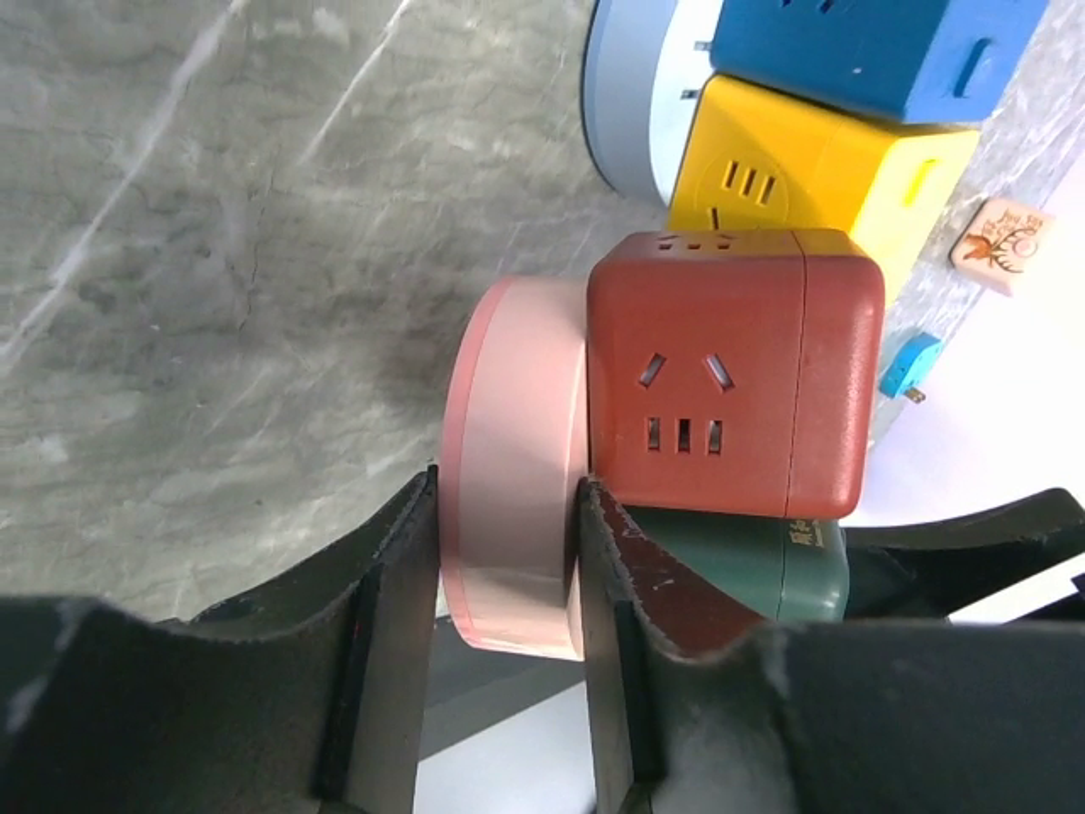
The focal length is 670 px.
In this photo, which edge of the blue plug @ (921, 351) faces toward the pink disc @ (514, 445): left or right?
left
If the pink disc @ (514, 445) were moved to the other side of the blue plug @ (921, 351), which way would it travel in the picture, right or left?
right
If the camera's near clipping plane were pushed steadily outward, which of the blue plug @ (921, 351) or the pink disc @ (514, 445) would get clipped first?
the pink disc
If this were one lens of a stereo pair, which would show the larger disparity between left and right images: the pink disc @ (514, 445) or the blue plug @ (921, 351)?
the pink disc
